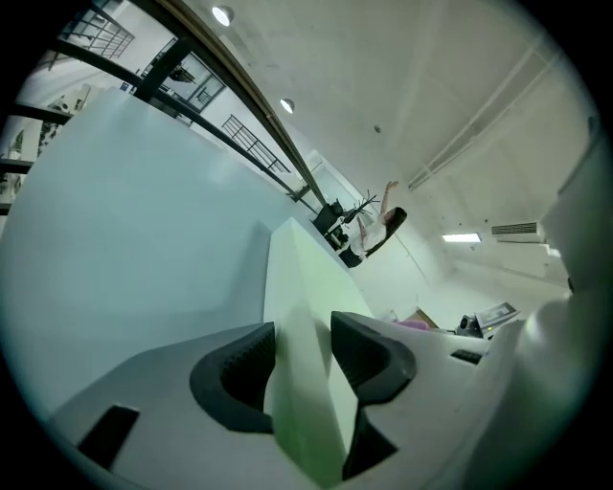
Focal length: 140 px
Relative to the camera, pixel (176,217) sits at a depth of 0.13 m.
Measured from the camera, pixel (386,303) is 4.09 m away.
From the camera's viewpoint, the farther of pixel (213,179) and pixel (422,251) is pixel (422,251).
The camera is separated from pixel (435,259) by 3.59 m.
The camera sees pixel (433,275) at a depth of 3.63 m.
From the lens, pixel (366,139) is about 3.75 m away.
